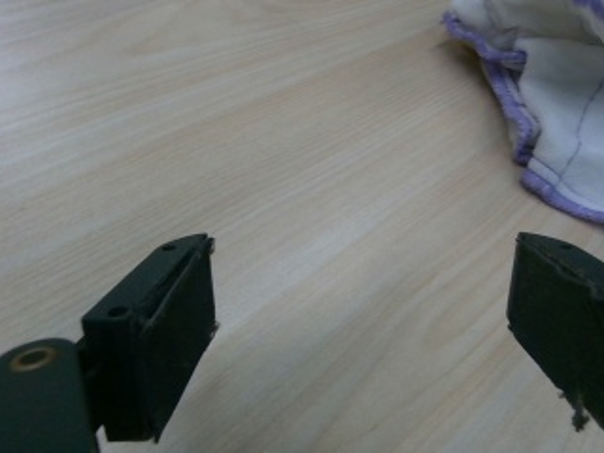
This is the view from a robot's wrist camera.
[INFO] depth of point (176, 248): 88 mm
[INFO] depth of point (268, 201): 151 mm
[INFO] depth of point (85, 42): 183 mm
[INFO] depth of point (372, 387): 119 mm
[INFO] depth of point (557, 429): 119 mm
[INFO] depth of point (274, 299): 130 mm
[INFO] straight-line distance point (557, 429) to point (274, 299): 95 mm
